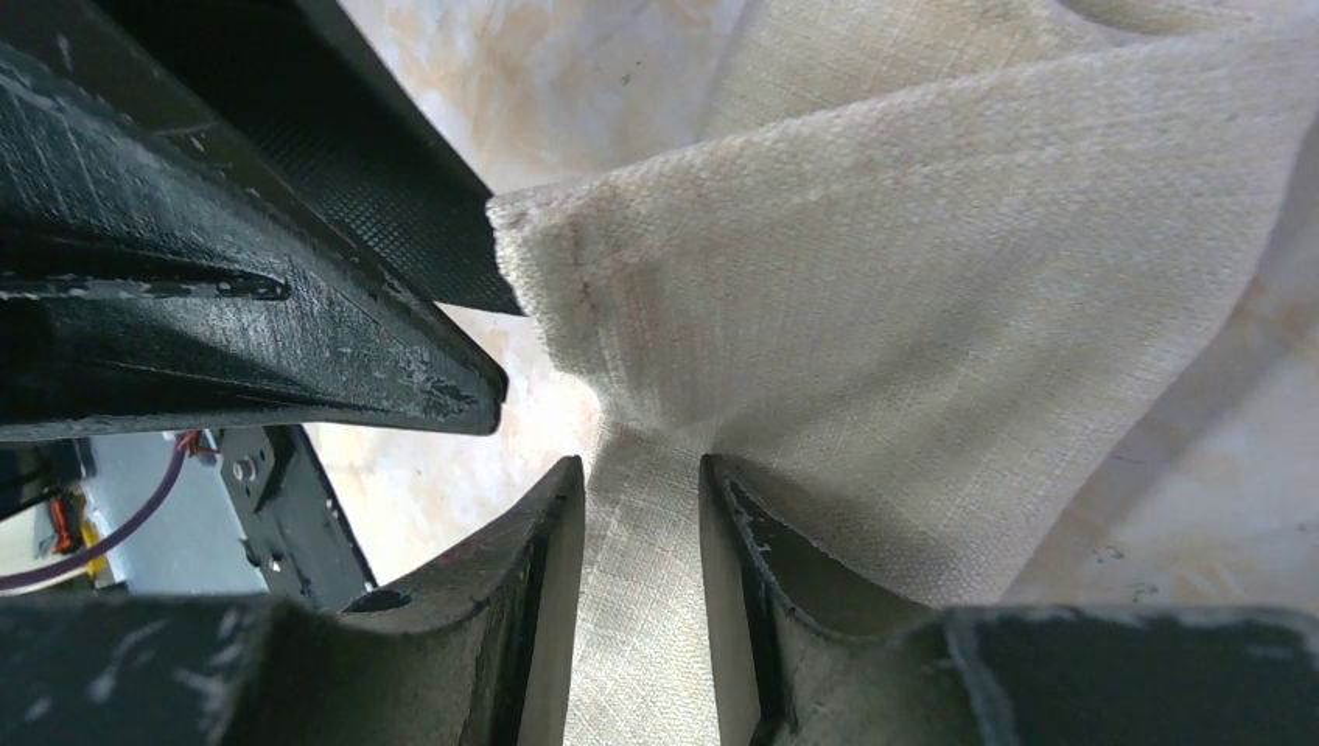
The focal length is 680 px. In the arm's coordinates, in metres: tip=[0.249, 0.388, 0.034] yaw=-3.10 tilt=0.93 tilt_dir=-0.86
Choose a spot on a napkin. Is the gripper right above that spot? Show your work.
Napkin: at (932, 280)
Where the gripper would land: (670, 459)
Gap right in the picture ~ 0.059 m
Gap up in the picture ~ 0.044 m
Picture right, in the arm's axes = (cos(yaw), sin(yaw)) = (cos(-3.10), sin(-3.10)) = (-0.999, -0.042)
Picture up, in the arm's axes = (-sin(yaw), cos(yaw)) = (0.042, -0.999)
Move = gap right * picture right + gap up * picture up = 0.059 * (-0.999, -0.042) + 0.044 * (0.042, -0.999) = (-0.057, -0.046) m
New position = tip + move = (0.249, 0.388) + (-0.057, -0.046) = (0.192, 0.342) m
Length of the move = sqrt((-0.057)**2 + (-0.046)**2) = 0.073 m
Lined up (within 0.02 m)? 0.073 >= 0.02, so no
